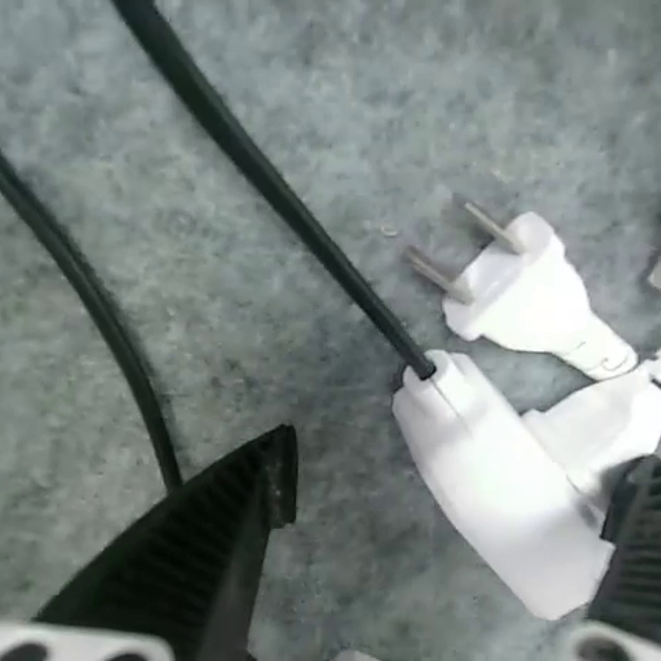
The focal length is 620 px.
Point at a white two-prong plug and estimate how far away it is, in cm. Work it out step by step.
Pixel: (521, 296)
Edge pixels: (467, 339), (574, 268)
Size in the image = sqrt((574 - 467)^2 + (339 - 268)^2) = 128 px
Real size: about 2.3 cm
Depth = focal length * real size / size in the image = 620 * 2.3 / 128 = 11.1 cm
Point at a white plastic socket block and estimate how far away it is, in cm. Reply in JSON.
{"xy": [511, 501], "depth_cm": 12.3}
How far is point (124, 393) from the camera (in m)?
0.118
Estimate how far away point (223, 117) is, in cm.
10.0
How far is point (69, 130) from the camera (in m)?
0.099
